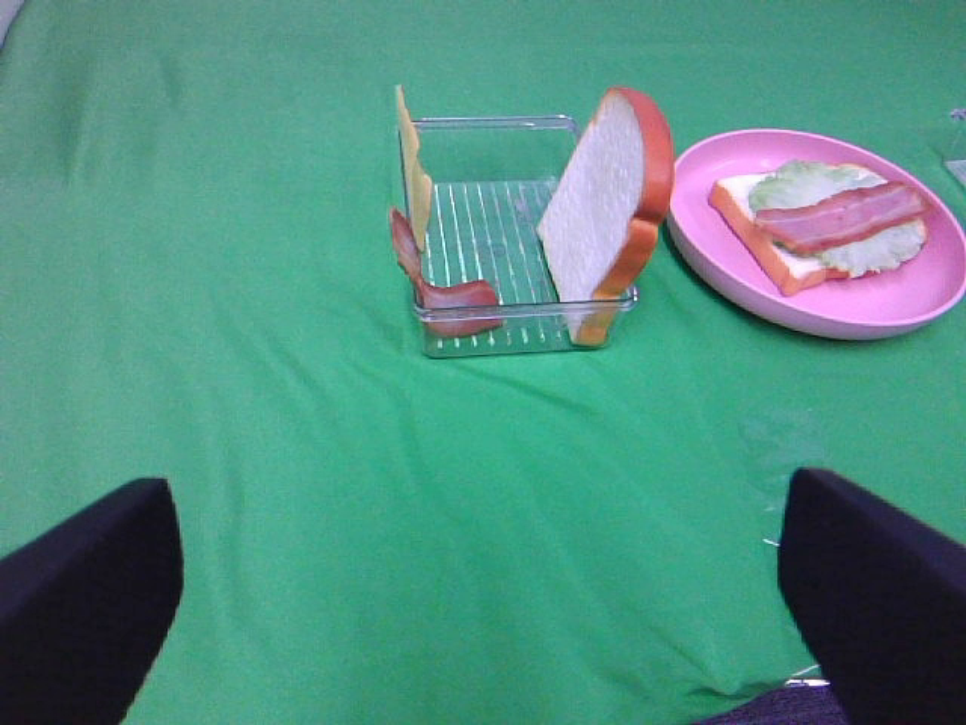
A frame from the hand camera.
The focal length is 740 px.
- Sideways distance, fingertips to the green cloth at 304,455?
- 9.3 centimeters to the left
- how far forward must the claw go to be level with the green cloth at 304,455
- 26.0 centimeters
